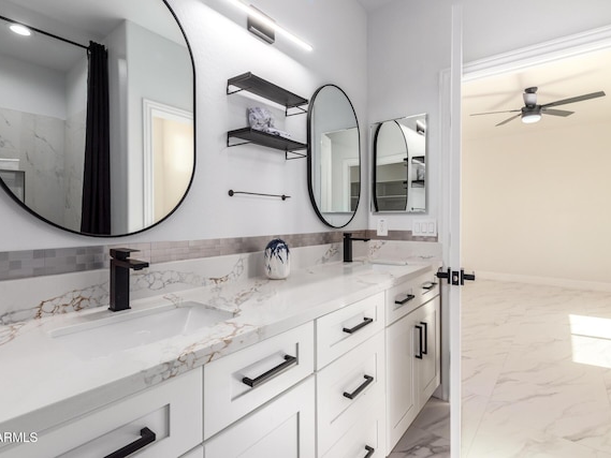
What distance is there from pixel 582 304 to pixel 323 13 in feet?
16.1

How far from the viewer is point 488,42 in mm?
2018

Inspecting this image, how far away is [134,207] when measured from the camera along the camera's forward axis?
1.16 metres

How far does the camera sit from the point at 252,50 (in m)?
1.62

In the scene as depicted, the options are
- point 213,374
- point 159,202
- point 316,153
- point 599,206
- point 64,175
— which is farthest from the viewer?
point 599,206

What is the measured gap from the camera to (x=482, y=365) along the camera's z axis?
2665mm

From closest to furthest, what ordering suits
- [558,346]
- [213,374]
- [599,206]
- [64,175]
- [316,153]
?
[213,374], [64,175], [316,153], [558,346], [599,206]

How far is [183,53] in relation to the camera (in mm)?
1304

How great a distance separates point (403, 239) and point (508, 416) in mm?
1206

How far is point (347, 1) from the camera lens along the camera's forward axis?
2326 millimetres

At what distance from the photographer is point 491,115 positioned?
488cm

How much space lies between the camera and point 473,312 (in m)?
4.16

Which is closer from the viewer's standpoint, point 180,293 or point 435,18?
point 180,293

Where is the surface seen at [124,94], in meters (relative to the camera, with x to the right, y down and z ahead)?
(-0.62, -0.46, 1.14)

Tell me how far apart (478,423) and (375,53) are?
254cm

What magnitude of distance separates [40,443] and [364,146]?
236cm

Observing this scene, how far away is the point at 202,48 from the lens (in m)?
1.39

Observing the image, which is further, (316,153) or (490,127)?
(490,127)

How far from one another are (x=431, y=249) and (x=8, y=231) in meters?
2.10

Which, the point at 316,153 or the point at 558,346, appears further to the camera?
the point at 558,346

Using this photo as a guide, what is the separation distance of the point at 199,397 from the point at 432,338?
168cm

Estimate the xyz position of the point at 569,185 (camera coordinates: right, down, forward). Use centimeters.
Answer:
(429, -72, 545)

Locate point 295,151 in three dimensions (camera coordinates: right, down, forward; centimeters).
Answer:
(-6, -44, 190)
